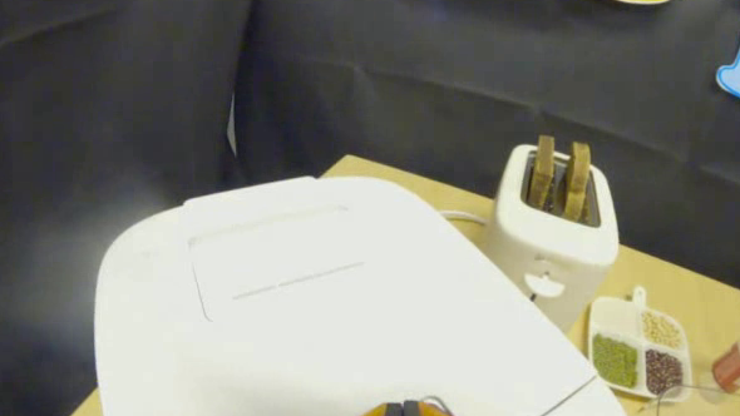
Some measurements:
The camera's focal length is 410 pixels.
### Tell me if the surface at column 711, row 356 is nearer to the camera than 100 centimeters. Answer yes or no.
Yes

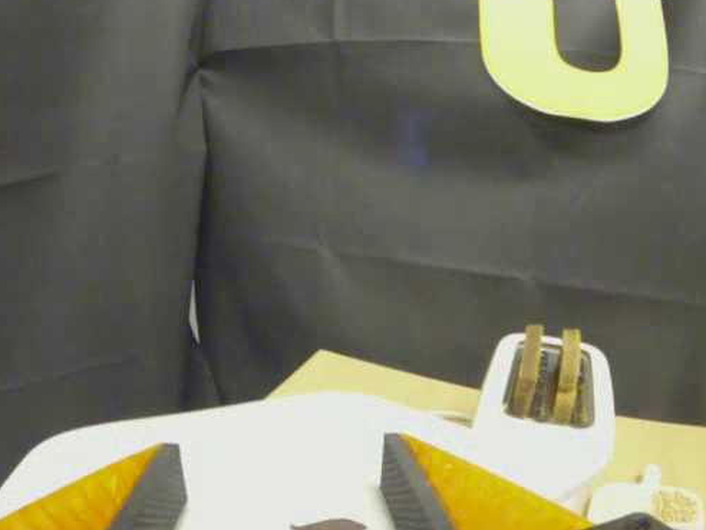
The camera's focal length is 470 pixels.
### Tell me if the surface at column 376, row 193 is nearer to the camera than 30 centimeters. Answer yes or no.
No

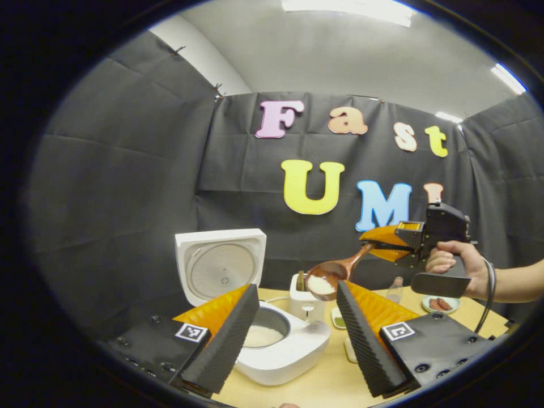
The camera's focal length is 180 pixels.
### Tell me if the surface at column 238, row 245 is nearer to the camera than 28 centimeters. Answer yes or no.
No

